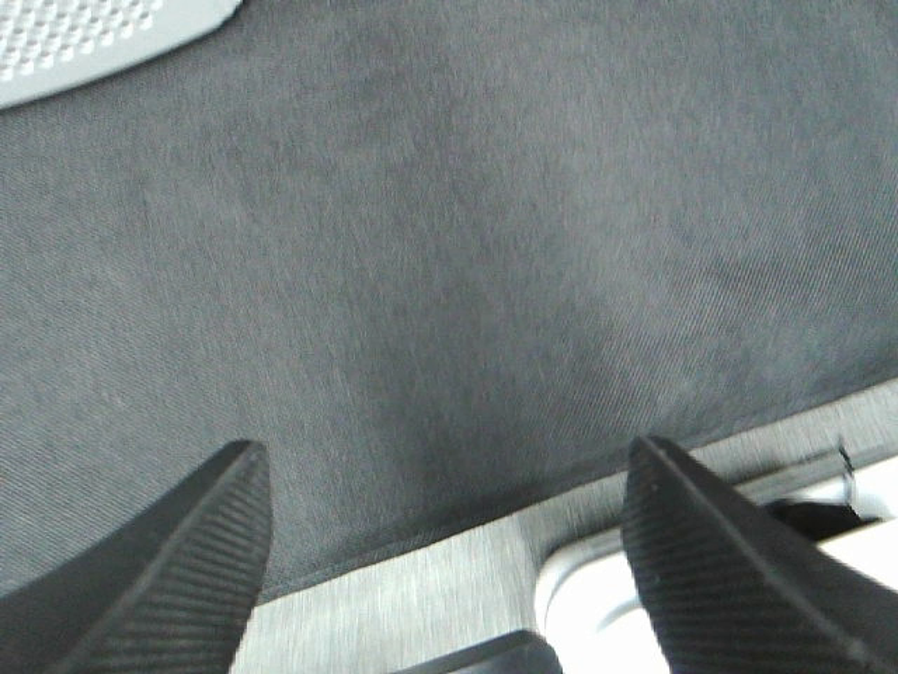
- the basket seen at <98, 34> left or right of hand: Left
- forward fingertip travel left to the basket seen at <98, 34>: 26.6 centimetres
